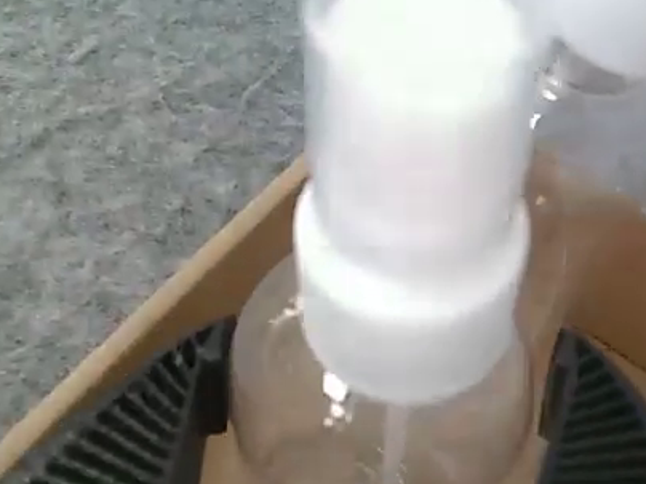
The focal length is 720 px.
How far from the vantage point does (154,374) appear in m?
0.118

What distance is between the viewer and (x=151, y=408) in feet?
0.368

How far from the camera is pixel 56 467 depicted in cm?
9.8

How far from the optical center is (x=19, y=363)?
19.7cm

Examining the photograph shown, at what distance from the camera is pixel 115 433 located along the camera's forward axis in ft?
0.349

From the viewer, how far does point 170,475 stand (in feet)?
0.333

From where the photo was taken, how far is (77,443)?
10.3cm

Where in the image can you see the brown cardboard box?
[186,280]

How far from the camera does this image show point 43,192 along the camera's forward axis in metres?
0.224
